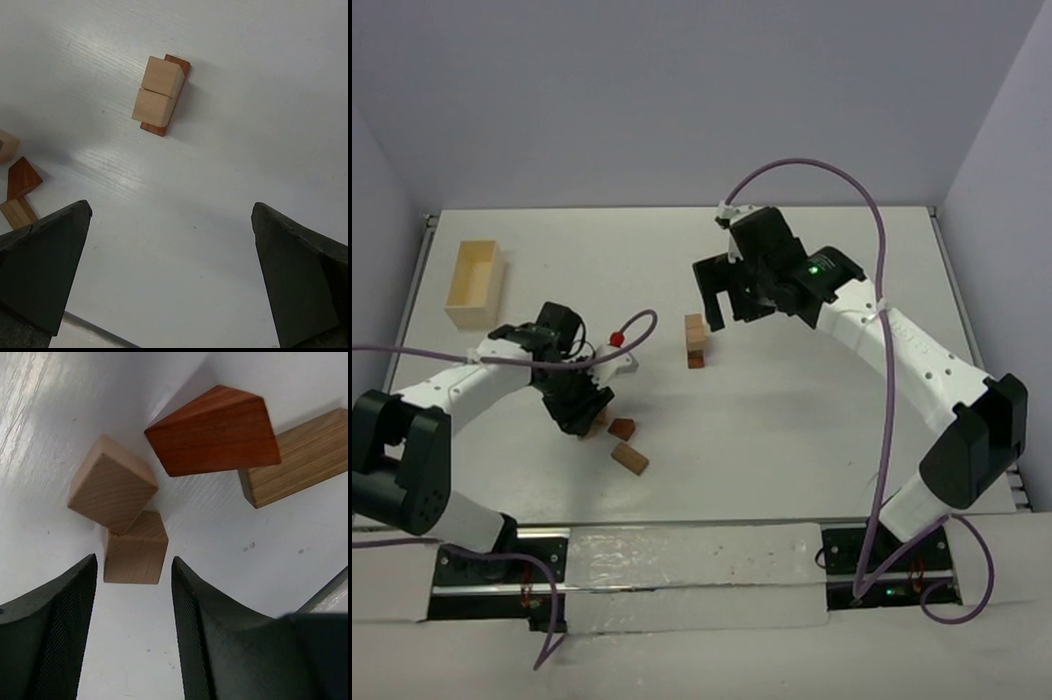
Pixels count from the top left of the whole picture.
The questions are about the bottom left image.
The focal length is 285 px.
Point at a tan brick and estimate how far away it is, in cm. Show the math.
Pixel: (301, 457)
Endpoints: (292, 429), (314, 484)
Apparent size = sqrt((314 - 292)^2 + (484 - 429)^2) = 59 px
True size: about 3.2 cm
Depth = focal length * true size / apparent size = 285 * 3.2 / 59 = 15.5 cm
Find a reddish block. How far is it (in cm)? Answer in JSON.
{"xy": [214, 430], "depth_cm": 11.9}
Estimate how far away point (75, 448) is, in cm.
14.0
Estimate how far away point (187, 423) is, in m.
0.124
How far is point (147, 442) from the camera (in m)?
0.143
